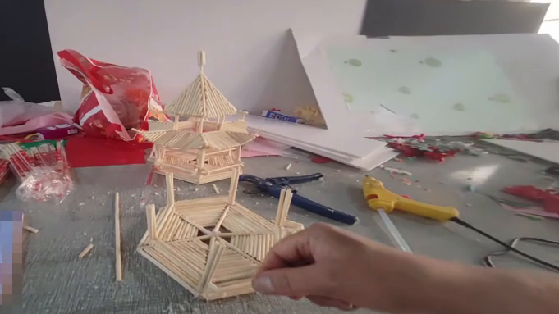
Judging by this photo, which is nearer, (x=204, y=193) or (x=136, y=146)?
(x=204, y=193)

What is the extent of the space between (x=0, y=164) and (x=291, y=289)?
1.759 feet

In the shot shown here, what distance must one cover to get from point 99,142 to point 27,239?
389 millimetres

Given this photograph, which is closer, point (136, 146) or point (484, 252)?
point (484, 252)

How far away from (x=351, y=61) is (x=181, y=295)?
1117 millimetres

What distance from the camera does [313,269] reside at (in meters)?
0.188

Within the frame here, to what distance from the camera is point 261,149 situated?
70.1cm

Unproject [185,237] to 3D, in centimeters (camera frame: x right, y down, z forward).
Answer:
(-11.5, 13.7, 31.3)

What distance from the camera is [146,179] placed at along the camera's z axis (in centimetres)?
43.7

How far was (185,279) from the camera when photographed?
25.4 centimetres

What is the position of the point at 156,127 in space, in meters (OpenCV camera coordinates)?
(-0.243, -0.081, 0.486)

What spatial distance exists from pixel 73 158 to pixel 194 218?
0.347 meters

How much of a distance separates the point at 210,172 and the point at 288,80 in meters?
0.769

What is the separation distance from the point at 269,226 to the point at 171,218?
13.6 cm

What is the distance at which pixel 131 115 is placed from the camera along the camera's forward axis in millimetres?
616

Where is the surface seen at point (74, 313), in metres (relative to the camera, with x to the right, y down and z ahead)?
(-0.178, 0.193, 0.189)

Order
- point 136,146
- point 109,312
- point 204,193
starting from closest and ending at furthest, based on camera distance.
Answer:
1. point 109,312
2. point 204,193
3. point 136,146

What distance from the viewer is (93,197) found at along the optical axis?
35.1 centimetres

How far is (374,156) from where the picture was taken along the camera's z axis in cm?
75.5

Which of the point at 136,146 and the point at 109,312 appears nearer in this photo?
the point at 109,312

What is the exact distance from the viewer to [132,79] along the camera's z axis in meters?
0.647

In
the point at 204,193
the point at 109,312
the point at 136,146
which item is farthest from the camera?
the point at 136,146

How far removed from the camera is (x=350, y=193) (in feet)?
1.825
